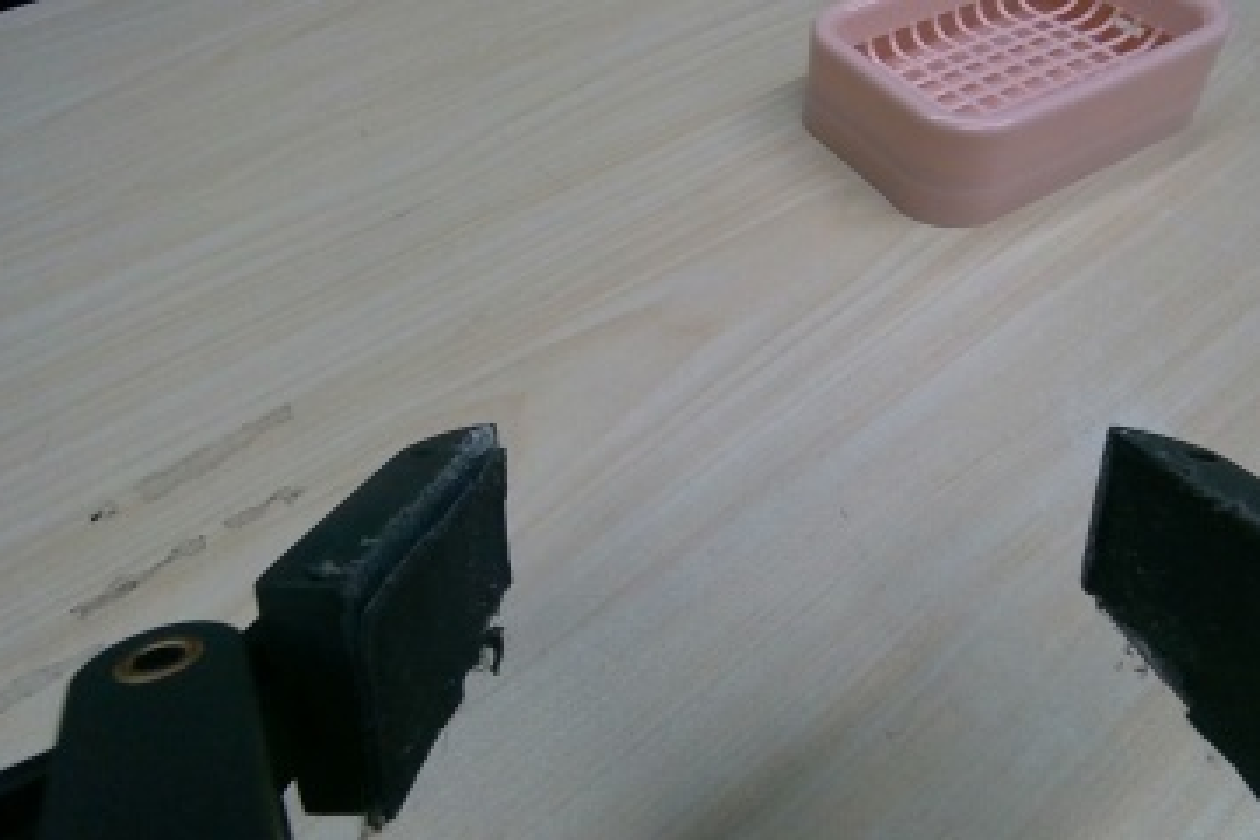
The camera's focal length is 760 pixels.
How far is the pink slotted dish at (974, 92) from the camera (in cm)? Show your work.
Physical size ≈ 12.8 cm
Opposite edges: (806, 113), (1191, 113)
Size in pixels = 1191 - 806 = 385 px
Distance = focal length * physical size / size in pixels = 760 * 12.8 / 385 = 25.3 cm
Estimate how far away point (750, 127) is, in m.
0.27
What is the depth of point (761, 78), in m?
0.28
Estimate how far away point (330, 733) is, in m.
0.07
